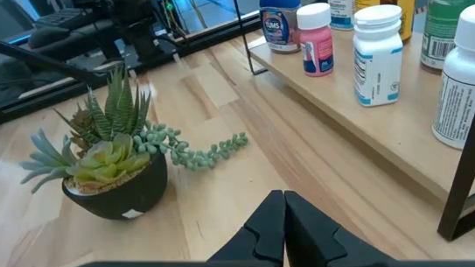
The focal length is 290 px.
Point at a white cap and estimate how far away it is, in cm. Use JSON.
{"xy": [314, 14], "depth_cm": 31.9}
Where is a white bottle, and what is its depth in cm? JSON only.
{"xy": [378, 42], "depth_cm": 25.0}
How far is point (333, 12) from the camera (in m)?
0.455
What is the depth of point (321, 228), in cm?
7.4
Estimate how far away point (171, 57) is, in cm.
68.3
